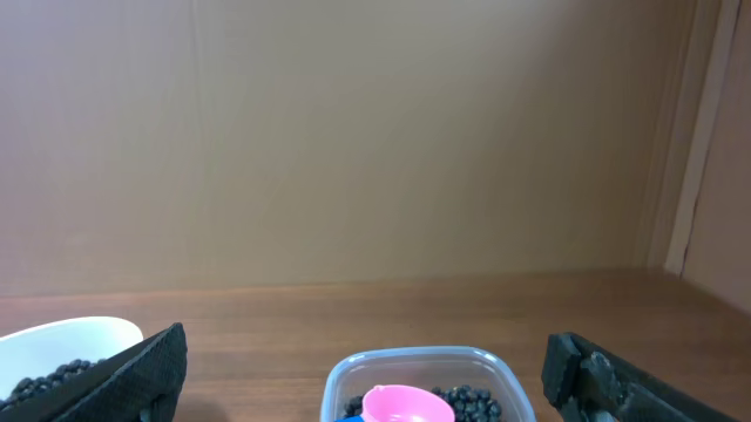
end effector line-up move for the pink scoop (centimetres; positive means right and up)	[+1.9, -21.1]
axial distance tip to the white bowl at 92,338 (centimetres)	21.5
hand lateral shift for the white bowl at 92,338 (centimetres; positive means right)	-28.1
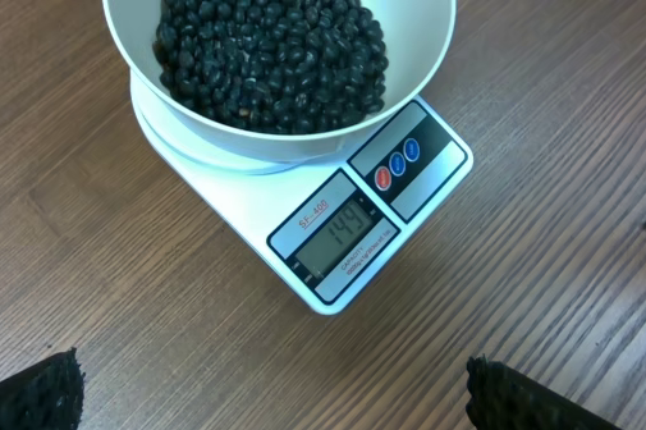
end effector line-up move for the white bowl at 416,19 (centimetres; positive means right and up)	[+7.3, +7.7]
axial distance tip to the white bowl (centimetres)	18.5
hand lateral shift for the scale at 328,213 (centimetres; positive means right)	+2.7
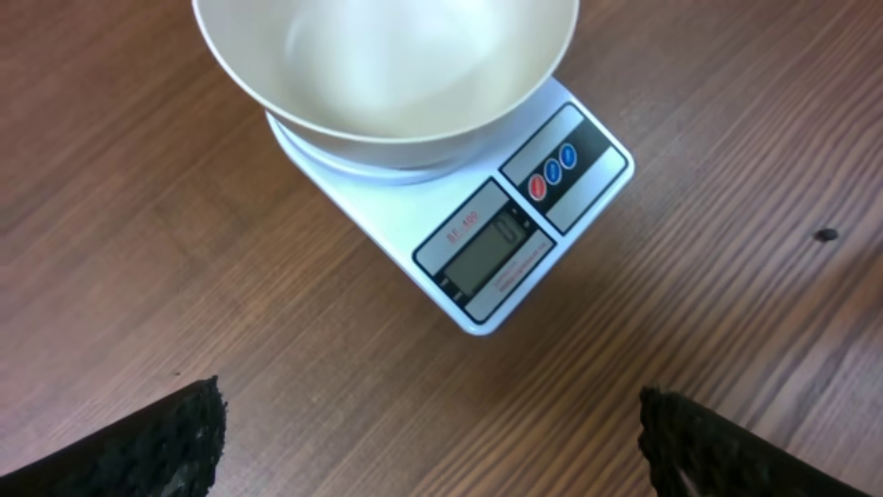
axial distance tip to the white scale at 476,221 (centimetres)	16.6
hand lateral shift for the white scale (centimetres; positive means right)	+2.0
